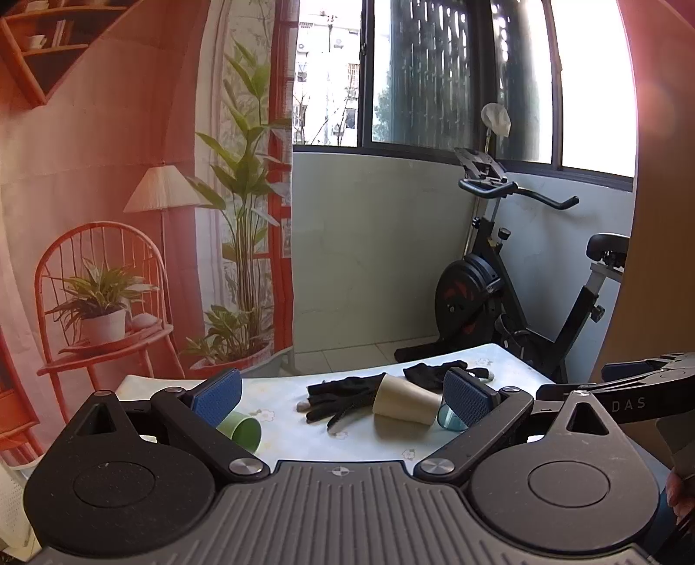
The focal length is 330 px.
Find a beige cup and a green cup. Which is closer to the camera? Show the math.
Beige cup: pixel (399, 399), depth ≈ 50.7 cm
Green cup: pixel (242, 428), depth ≈ 44.0 cm
Depths: 44.0 < 50.7
Closer to the camera: green cup
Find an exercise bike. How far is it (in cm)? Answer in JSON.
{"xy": [478, 308], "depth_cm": 133.2}
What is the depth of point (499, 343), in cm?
100.0
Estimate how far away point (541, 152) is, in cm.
133.0
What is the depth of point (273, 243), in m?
1.15
